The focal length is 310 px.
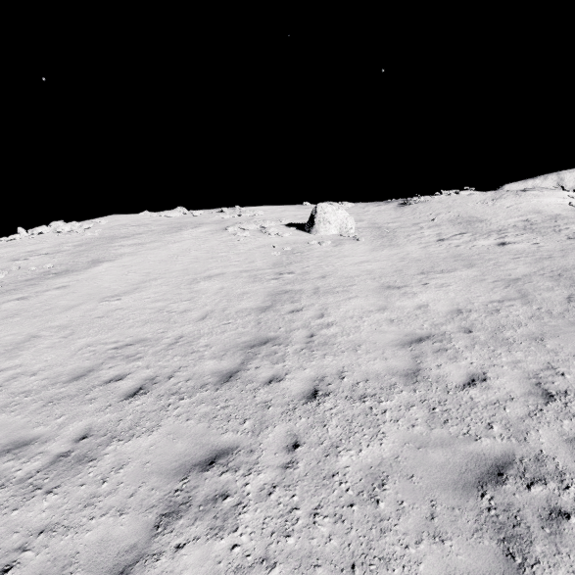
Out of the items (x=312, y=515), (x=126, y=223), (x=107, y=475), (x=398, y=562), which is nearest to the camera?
(x=398, y=562)

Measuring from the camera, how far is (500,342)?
7.62m

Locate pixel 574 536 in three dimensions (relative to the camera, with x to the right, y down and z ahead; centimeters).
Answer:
(307, 267, 339)

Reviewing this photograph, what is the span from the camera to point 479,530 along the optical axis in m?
3.56

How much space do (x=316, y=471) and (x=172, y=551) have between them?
6.88 ft

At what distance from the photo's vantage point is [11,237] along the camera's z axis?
85.8 ft

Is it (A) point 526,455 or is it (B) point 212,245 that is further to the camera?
(B) point 212,245

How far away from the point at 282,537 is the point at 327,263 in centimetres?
1337

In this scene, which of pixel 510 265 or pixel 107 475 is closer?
pixel 107 475

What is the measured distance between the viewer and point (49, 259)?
19.8m

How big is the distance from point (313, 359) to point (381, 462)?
10.8 feet

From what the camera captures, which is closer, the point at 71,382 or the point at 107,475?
the point at 107,475

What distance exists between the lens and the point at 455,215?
27.1 m

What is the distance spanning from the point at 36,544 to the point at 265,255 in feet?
50.3

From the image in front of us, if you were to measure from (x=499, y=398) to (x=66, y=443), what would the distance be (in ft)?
26.4

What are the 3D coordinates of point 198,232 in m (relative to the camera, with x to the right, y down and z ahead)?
(-6.94, -4.20, 24.14)

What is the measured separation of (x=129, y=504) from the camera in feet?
14.3

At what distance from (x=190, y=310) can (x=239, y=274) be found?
4062mm

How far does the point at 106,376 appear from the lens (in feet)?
26.0

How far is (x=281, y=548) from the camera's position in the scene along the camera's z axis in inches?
143

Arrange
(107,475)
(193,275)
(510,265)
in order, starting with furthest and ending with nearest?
(193,275) → (510,265) → (107,475)

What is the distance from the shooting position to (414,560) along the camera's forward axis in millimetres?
3338

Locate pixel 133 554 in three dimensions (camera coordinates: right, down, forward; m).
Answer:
(-1.89, 3.28, 3.70)
